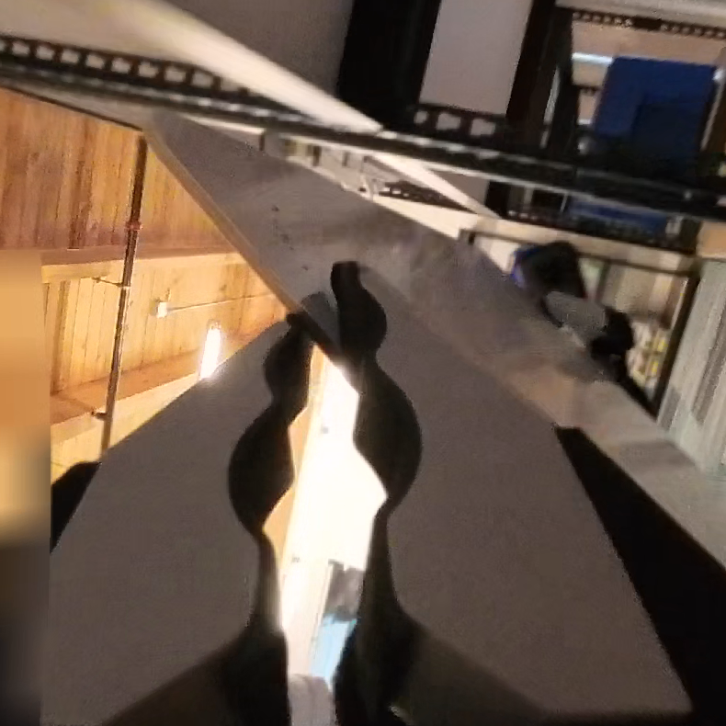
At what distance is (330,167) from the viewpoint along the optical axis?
0.877 meters

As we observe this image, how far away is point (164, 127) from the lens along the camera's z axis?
0.159 meters

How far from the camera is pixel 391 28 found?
0.642m

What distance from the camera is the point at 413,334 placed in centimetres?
11.7

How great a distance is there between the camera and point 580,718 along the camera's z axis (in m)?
0.065

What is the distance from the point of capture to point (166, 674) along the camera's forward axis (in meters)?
0.066

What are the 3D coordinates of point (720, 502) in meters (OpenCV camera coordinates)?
(0.106, 0.042, 0.229)

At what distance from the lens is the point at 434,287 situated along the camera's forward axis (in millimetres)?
192

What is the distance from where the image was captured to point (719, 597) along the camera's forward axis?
0.077 meters

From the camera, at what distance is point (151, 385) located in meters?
4.612
